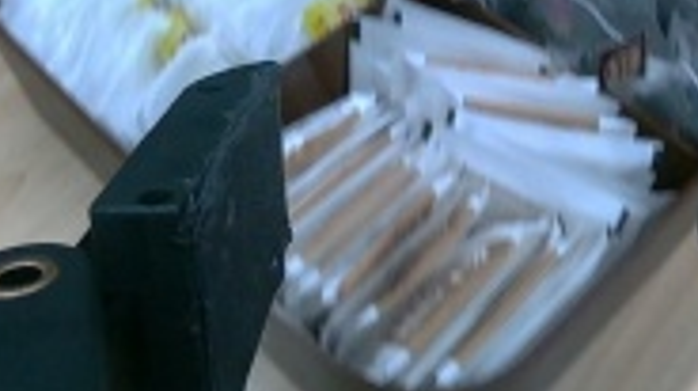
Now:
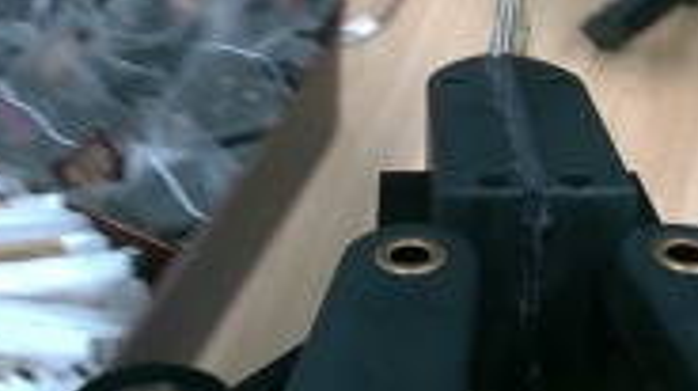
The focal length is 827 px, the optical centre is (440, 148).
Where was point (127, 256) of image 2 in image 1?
[652, 148]
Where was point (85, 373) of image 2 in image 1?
[611, 238]
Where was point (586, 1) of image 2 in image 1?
out of view
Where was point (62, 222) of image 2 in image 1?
[598, 104]
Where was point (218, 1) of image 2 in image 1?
out of view
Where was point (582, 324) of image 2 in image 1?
on the gripper
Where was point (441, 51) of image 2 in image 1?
out of view
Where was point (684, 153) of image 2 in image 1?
out of view
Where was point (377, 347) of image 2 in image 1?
on the gripper
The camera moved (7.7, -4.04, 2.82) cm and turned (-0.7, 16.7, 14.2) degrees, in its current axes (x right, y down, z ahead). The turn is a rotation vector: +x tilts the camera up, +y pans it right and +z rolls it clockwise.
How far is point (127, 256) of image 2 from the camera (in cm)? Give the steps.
In image 1: (652, 148)
Lens distortion: small
Corrected for the turn = (652, 148) rotated by (0.7, -16.7, -14.2) degrees = (401, 117)
Shift in x = 401 - 127 = 274 px
Pixels from centre = 401 - 440 = -39 px
Depth = (focal length * move right - pixels from centre * move ahead) / shift = (827 * 7.7 - (-39) * 2.82) / 274 = (6367.9 - (-109.98)) / 274 = 6477.88 / 274 = 23.6 cm
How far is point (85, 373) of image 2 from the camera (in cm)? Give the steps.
In image 1: (611, 238)
Lens distortion: small
Corrected for the turn = (611, 238) rotated by (0.7, -16.7, -14.2) degrees = (385, 212)
Shift in x = 385 - 85 = 300 px
Pixels from centre = 385 - 440 = -55 px
Depth = (focal length * move right - pixels from centre * move ahead) / shift = (827 * 7.7 - (-55) * 2.82) / 300 = (6367.9 - (-155.1)) / 300 = 6523 / 300 = 21.7 cm
